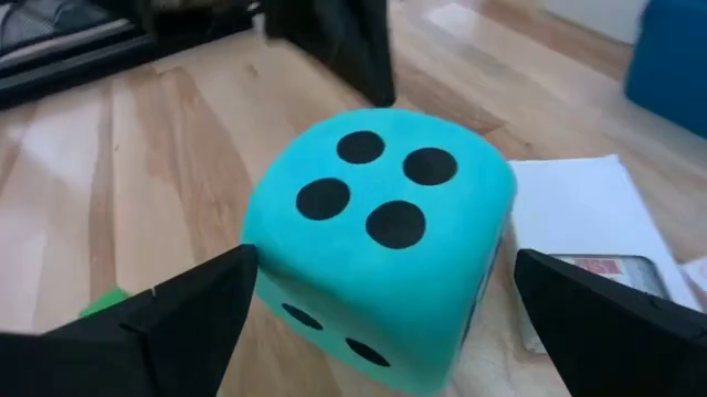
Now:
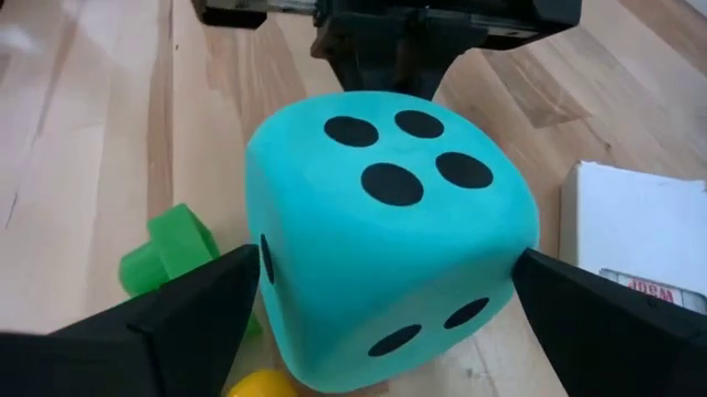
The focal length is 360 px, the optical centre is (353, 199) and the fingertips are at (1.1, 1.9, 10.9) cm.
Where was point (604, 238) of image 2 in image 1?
[545, 225]
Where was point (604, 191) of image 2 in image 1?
[537, 182]
